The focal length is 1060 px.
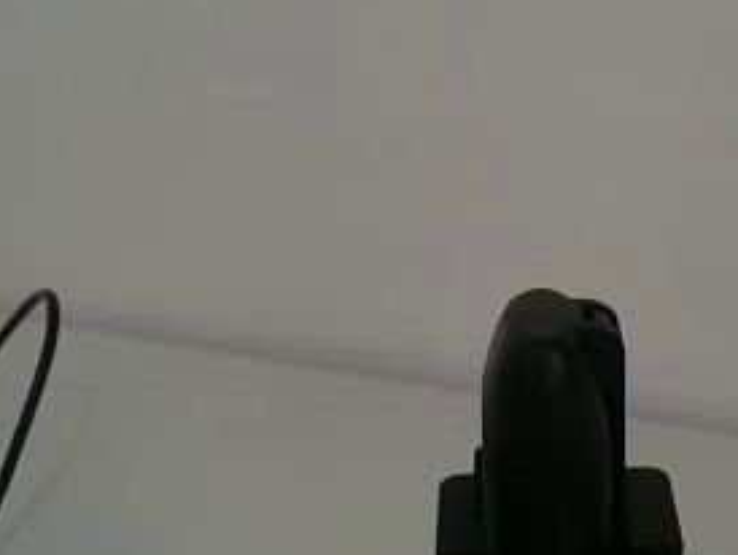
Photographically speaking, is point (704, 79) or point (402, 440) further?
point (402, 440)

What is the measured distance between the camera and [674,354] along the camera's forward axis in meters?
0.535

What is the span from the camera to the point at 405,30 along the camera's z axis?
1.680 ft

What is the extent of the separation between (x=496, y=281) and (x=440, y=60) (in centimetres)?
11.8

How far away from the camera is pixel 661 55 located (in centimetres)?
47.1

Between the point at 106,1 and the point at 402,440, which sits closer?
the point at 402,440

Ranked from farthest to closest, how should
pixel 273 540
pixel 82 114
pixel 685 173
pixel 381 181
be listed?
1. pixel 82 114
2. pixel 381 181
3. pixel 685 173
4. pixel 273 540

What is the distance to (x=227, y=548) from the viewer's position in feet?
1.461

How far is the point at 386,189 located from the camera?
554 mm

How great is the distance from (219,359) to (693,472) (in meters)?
0.269

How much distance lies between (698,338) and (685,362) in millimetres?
17

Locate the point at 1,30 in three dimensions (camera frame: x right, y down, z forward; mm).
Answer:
(-195, -133, 600)

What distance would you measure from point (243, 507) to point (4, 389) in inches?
7.14

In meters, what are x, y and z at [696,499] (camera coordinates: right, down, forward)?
(0.147, 0.100, 0.462)

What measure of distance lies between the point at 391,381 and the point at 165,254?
0.155 metres

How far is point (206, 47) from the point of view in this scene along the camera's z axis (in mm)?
557

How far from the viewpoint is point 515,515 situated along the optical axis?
151 mm

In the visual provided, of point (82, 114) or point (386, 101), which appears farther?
point (82, 114)

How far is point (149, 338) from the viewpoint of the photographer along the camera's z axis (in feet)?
2.130

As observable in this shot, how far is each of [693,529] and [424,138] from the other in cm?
23.0

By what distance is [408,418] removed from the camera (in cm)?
53.4

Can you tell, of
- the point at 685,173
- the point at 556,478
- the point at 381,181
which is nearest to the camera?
the point at 556,478

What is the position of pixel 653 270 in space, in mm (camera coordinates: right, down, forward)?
(143, -3, 519)
